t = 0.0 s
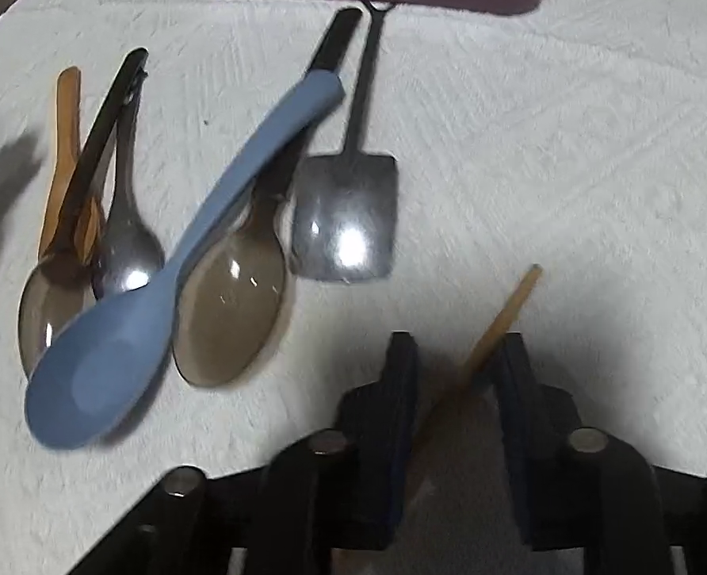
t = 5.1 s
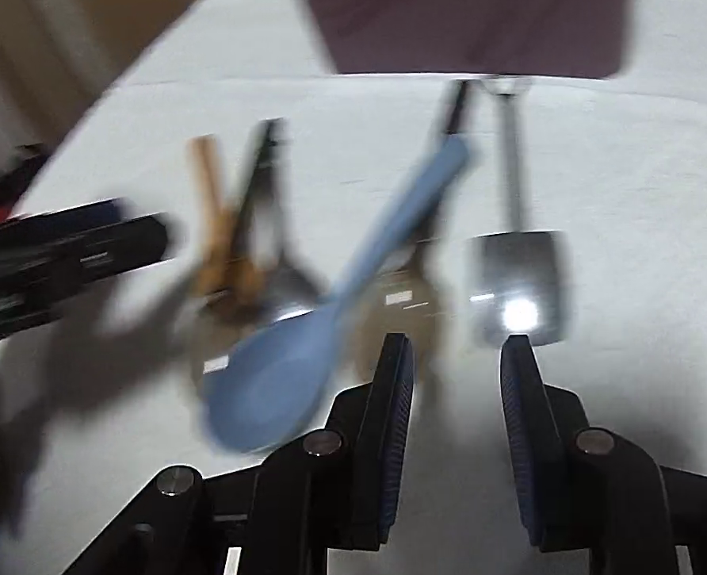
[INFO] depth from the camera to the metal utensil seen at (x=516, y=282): 16.6 cm.
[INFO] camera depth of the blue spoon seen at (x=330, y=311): 17.9 cm.
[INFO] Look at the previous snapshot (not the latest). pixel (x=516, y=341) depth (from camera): 11.5 cm.
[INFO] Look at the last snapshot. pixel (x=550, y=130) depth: 19.7 cm.
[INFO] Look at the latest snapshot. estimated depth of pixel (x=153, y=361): 20.4 cm.
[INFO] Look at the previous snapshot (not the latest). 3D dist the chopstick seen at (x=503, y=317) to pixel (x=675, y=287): 5.4 cm.
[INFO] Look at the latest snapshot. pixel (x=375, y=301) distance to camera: 17.5 cm.
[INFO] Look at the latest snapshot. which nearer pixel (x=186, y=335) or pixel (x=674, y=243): Pixel (x=674, y=243).
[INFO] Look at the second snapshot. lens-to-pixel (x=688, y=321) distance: 13.4 cm.
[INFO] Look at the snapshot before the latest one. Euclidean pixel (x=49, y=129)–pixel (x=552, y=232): 23.5 cm.
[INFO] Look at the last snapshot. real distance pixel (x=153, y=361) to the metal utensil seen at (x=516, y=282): 15.6 cm.
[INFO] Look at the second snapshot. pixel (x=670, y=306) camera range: 13.8 cm.
